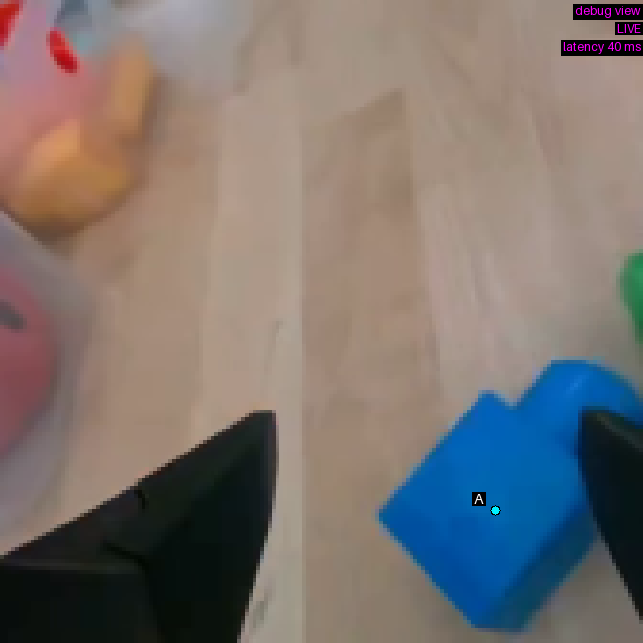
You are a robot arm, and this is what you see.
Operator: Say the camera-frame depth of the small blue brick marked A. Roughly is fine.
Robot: 12 cm
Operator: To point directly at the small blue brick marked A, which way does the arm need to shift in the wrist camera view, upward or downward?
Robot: Down
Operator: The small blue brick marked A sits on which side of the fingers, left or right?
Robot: Right
